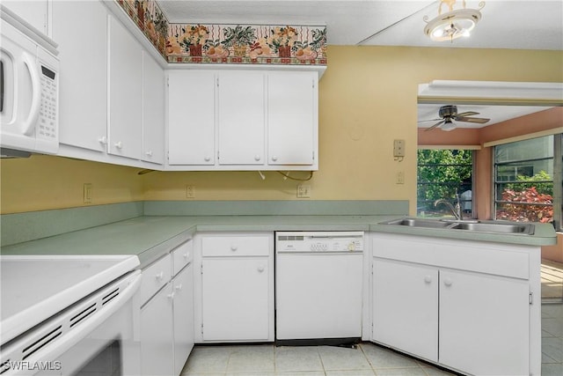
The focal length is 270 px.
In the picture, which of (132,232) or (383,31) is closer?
(132,232)

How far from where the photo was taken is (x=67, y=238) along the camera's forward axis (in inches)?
52.3

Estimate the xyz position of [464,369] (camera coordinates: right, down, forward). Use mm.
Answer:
(1079, 1071, 1583)

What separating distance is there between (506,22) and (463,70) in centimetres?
44

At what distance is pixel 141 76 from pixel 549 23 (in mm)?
3077

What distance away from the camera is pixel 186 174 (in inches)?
94.0

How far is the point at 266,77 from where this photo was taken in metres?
2.11

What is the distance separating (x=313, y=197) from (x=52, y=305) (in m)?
1.99

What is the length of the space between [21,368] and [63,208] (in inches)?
46.7

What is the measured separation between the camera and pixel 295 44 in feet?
6.89

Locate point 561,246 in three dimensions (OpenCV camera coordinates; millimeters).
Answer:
(4128, 868, 3947)

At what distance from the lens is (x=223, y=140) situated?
2.11m

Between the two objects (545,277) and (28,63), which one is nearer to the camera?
(28,63)

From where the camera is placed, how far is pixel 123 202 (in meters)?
2.05

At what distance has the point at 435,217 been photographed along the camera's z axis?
2.19 metres

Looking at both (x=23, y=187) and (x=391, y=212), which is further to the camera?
(x=391, y=212)

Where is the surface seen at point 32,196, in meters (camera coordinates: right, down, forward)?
(-1.19, 0.04, 1.28)

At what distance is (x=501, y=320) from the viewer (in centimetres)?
148

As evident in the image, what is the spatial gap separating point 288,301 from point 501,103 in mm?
2637

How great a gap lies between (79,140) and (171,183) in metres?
1.24

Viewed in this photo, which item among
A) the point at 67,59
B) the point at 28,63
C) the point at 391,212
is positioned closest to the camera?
the point at 28,63

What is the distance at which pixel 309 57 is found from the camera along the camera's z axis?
208 centimetres

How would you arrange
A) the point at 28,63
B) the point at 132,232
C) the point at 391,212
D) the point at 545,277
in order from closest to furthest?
1. the point at 28,63
2. the point at 132,232
3. the point at 391,212
4. the point at 545,277
